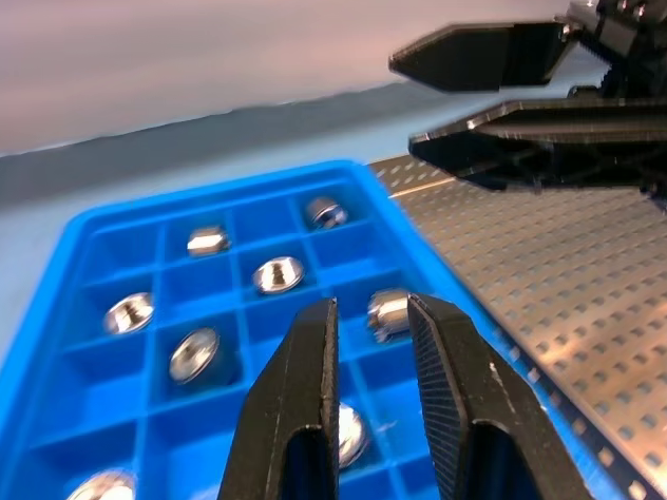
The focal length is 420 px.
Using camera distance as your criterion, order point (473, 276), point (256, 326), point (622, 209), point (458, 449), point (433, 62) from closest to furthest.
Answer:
point (458, 449), point (433, 62), point (256, 326), point (473, 276), point (622, 209)

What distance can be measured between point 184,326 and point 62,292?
0.240 ft

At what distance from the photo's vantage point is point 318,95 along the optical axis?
2.045 feet

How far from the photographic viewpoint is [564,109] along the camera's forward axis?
0.12 m

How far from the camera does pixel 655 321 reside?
27.1cm

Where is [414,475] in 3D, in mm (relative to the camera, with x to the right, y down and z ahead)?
(34, 94, 172)

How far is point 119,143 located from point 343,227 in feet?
1.20

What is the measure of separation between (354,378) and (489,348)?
5.65 inches

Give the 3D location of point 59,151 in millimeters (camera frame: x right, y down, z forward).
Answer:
(-333, -120, 507)

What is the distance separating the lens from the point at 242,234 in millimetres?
322

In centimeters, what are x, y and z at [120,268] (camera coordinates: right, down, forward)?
(-15.6, 1.4, 30.7)

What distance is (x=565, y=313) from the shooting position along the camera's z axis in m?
0.28

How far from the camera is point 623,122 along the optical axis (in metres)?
0.12

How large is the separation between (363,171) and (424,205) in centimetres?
7.8

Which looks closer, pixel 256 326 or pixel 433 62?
pixel 433 62

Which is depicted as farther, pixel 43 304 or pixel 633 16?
pixel 43 304

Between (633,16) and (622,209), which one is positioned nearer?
(633,16)

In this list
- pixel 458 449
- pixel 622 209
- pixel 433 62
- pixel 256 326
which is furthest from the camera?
pixel 622 209

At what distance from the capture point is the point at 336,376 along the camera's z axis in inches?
2.96

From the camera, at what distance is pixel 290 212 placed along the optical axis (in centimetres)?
32.8

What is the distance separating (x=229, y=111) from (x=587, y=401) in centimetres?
52.7

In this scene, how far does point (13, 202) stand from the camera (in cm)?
42.2

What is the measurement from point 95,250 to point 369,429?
8.65 inches
